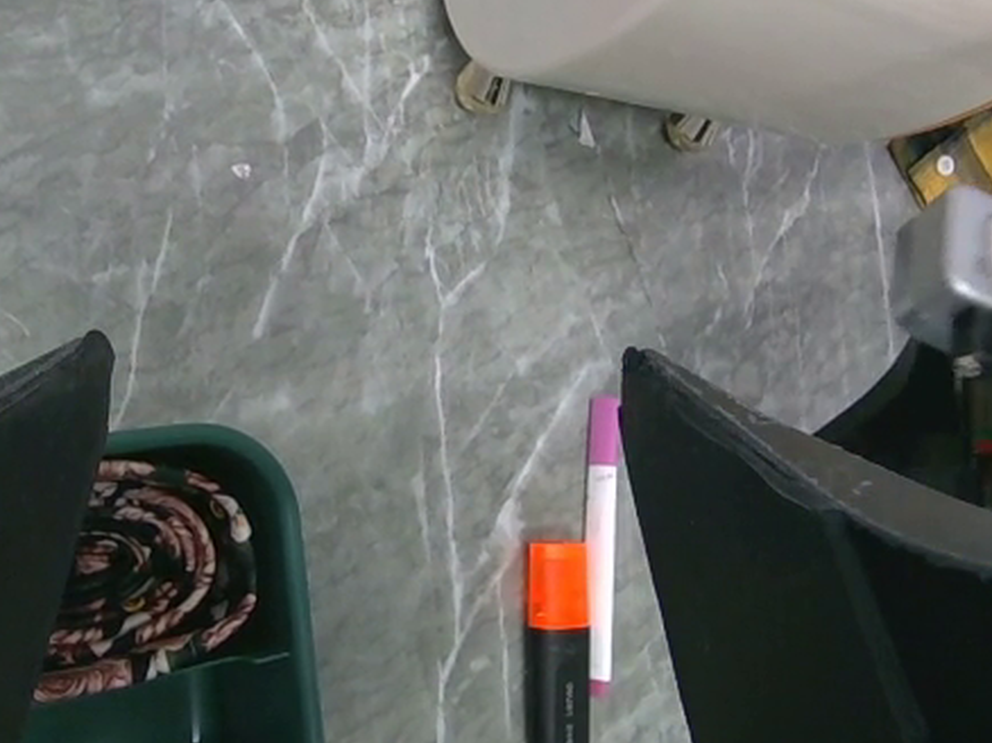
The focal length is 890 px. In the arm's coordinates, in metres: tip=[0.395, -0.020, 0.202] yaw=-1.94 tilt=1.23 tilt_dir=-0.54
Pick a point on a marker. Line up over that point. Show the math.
Marker: at (560, 633)
Where the gripper would land: (214, 430)
Error right in the picture ≈ 0.160 m
Error up in the picture ≈ -0.062 m
Picture right, in the arm's axes = (cos(yaw), sin(yaw)) = (cos(-1.94), sin(-1.94)) = (-0.361, -0.933)
Picture up, in the arm's axes = (-sin(yaw), cos(yaw)) = (0.933, -0.361)
Move = error right * picture right + error up * picture up = 0.160 * (-0.361, -0.933) + (-0.062) * (0.933, -0.361) = (-0.116, -0.127) m
Target = tip + move = (0.395, -0.020) + (-0.116, -0.127) = (0.279, -0.147) m
Distance to move = sqrt((-0.116)^2 + (-0.127)^2) = 0.172 m
Already lined up (within 0.02 m)? 0.172 >= 0.02, so no
